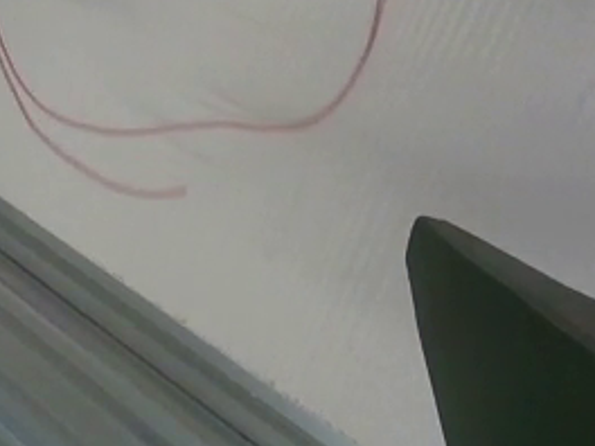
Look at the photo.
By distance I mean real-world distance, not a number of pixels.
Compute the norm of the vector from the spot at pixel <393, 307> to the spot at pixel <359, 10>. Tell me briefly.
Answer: Straight line: 10.3 cm.
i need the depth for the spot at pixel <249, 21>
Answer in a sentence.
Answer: The depth is 32.7 cm.
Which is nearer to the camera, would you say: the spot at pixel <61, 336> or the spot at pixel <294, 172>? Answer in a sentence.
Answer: Pretty sure it's the spot at pixel <294, 172>.
